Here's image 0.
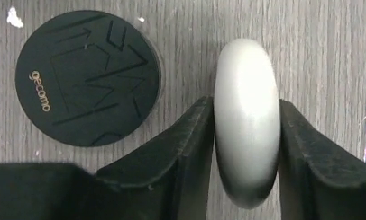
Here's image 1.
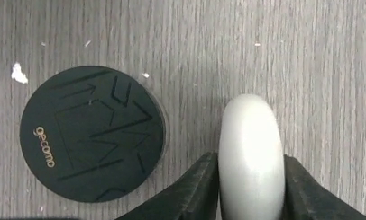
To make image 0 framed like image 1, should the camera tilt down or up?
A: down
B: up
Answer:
B
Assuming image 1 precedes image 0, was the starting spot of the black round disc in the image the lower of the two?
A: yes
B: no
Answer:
A
